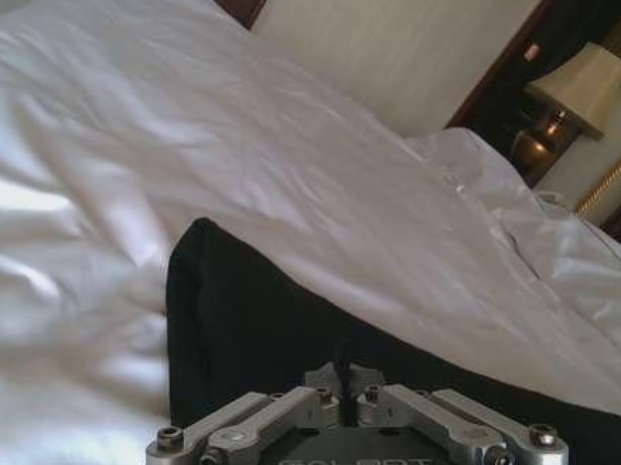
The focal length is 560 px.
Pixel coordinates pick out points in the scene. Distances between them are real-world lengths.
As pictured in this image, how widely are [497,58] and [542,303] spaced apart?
317.8cm

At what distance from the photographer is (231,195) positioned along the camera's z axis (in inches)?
21.14

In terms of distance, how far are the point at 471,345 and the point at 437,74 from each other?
343.3 cm

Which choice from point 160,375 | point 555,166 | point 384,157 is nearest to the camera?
point 160,375

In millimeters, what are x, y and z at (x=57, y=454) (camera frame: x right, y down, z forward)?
(-102, 90, 220)

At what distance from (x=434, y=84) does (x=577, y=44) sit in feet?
2.998

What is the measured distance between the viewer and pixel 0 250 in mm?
292

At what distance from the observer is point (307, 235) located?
577mm

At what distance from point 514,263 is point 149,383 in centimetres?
98.5

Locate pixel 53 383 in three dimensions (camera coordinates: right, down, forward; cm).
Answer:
(-11.6, 6.8, 24.8)

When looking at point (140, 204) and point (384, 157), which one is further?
point (384, 157)

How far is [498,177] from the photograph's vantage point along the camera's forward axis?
4.977 ft

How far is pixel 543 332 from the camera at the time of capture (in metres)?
0.825

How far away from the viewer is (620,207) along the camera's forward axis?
7.683ft

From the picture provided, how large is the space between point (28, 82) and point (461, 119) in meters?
3.668

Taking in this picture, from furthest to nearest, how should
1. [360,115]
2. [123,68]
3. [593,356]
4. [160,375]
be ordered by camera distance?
[360,115]
[593,356]
[123,68]
[160,375]

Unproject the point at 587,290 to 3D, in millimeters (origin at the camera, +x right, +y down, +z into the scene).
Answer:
(546, 115, 1092)

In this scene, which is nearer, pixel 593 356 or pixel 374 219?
pixel 374 219

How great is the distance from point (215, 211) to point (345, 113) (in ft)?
3.032

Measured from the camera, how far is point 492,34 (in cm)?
371.1

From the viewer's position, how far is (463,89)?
12.662 feet

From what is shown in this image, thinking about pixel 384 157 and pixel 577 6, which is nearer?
pixel 384 157

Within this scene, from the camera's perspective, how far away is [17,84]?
45.0 centimetres
